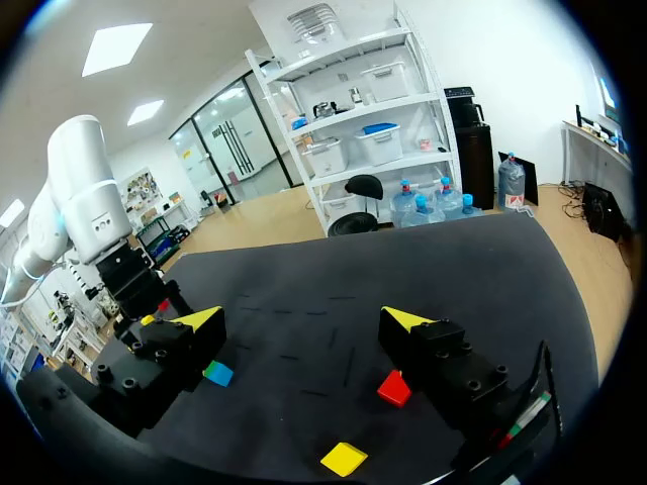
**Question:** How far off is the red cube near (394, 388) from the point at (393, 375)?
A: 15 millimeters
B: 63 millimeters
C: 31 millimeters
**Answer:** A

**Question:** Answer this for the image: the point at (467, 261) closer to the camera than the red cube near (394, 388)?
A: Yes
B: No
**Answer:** B

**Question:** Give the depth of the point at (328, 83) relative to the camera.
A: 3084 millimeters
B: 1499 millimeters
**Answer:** B

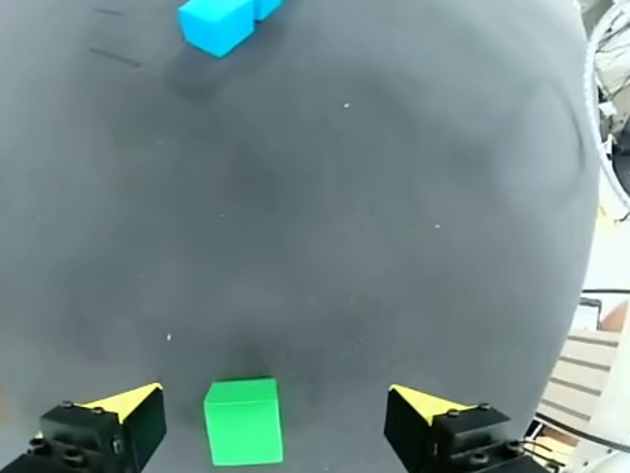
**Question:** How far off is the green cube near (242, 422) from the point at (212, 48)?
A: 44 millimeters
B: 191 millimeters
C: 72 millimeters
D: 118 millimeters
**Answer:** B

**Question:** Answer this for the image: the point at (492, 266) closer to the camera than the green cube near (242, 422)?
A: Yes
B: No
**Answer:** B

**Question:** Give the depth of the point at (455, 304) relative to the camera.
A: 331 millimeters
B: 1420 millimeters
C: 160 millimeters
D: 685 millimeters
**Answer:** C

